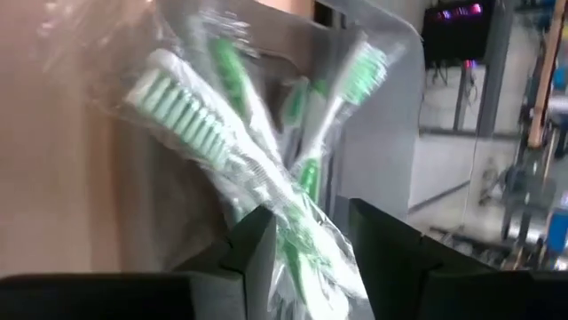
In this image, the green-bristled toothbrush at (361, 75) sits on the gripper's right.
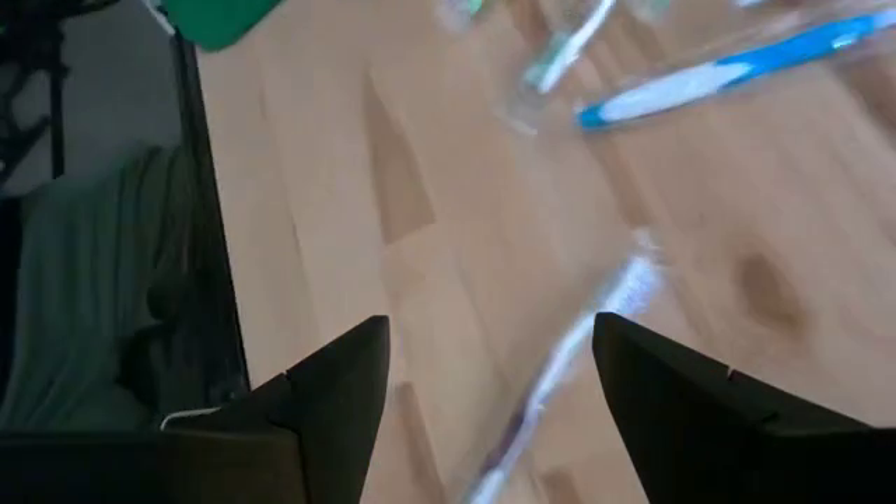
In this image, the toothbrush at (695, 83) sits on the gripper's right.
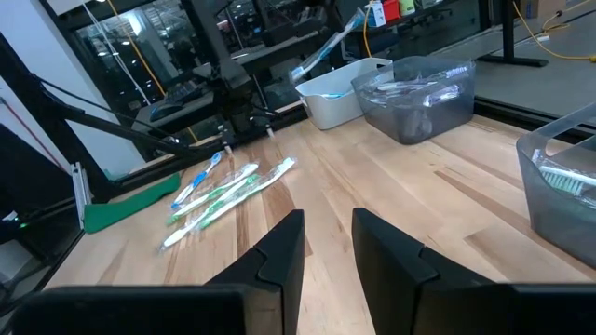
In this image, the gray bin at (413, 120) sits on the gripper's right.
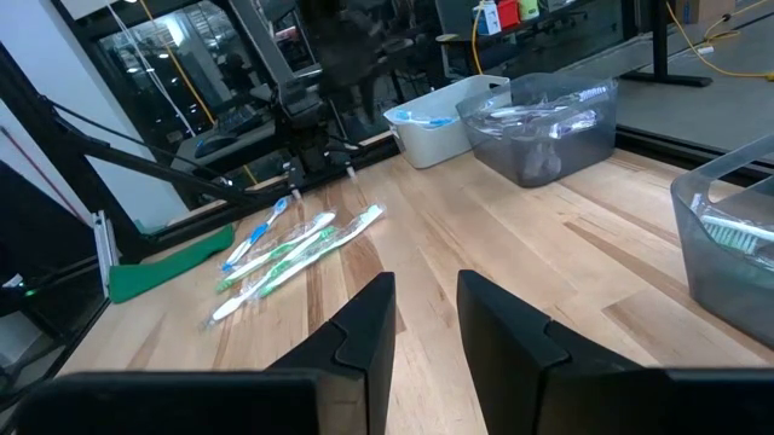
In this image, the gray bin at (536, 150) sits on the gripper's right.
